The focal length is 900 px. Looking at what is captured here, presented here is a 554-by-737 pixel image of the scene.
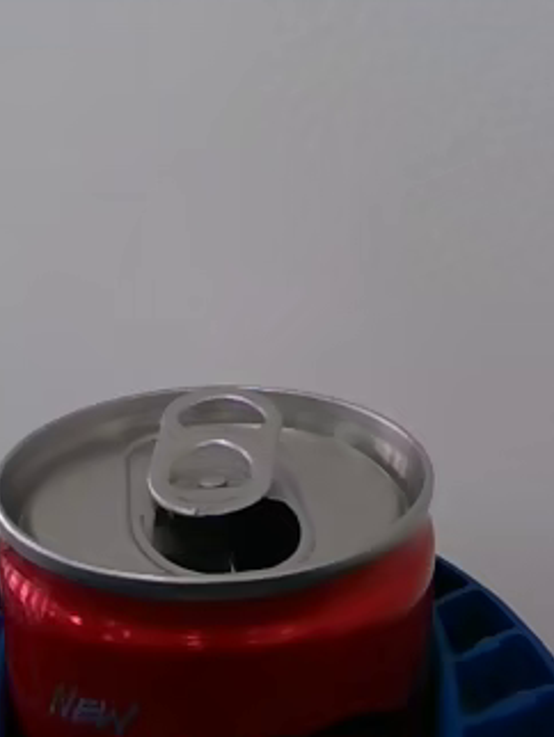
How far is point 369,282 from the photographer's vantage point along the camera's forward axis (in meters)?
0.259

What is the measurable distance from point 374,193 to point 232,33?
62 mm

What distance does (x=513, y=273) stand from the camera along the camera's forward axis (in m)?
0.232

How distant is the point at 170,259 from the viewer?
302mm

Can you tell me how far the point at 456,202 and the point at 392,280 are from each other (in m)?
0.031

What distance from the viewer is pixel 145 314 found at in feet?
1.050

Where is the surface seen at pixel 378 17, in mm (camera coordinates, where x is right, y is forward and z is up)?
(26, 224, 90)

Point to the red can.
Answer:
(214, 685)

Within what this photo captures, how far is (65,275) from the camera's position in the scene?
0.337 meters

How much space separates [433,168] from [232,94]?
0.066m

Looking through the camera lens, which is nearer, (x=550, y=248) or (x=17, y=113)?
(x=550, y=248)

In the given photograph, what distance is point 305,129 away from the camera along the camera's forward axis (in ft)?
0.821

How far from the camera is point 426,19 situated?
0.218 metres

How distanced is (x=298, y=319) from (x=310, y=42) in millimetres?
84

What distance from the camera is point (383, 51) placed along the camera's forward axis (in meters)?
0.227

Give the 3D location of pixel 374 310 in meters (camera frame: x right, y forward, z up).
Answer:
(0.028, 0.262, 0.017)

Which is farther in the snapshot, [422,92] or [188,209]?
[188,209]
